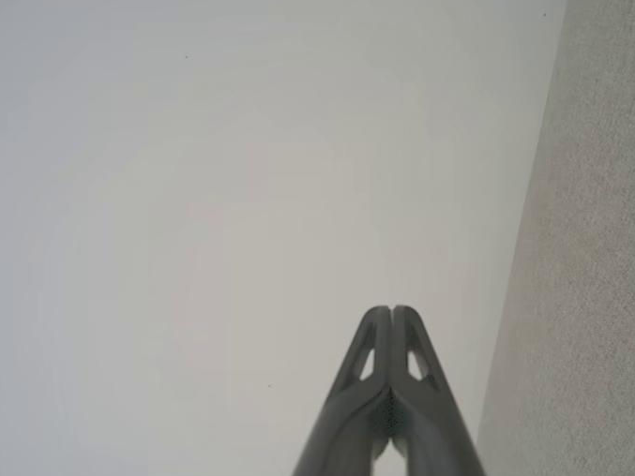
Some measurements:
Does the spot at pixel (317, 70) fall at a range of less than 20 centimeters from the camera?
no

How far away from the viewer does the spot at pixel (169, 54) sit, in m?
Estimated at 0.56 meters.

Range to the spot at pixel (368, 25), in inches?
Its depth is about 21 inches.

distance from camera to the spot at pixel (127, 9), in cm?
Close to 54 centimeters.

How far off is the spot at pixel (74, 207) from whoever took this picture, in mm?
620 millimeters, roughly.

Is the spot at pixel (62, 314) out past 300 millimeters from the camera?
yes

